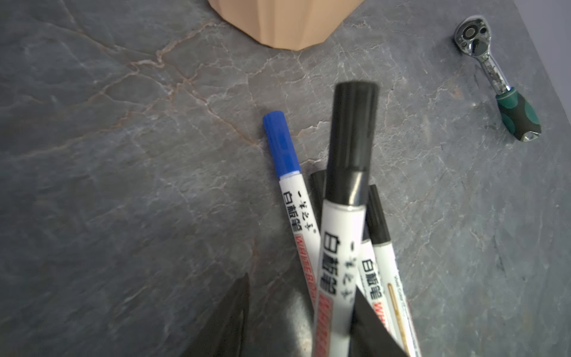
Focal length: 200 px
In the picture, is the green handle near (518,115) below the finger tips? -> no
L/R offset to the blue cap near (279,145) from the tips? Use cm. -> 0.4 cm to the left
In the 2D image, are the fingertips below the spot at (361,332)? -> no
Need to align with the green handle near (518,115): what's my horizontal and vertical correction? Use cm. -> 26.2 cm to the right, then 4.3 cm up
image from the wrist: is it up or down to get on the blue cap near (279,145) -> up
